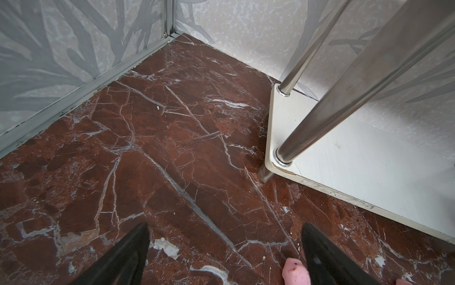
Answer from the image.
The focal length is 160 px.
Prompt: If the pink toy located at (x=296, y=275) were shoved straight away from the chrome post located at (x=386, y=62), which way would it slide in the camera's view, right or left?
Response: Left.

Prompt: A person facing the same way as the camera: which side of the pink toy located at (x=296, y=275) is the chrome post located at (x=386, y=62) on for them, left or right?
Response: Right.

Prompt: Reading the photo as a north-up map, which of the pink toy located at (x=296, y=275) or the chrome post located at (x=386, y=62) would you reach first when walking in from its northern edge?
Response: The chrome post.

Prompt: Is the claim 'the pink toy located at (x=296, y=275) is nearer the camera than the chrome post located at (x=386, y=62)' false?
Response: Yes.

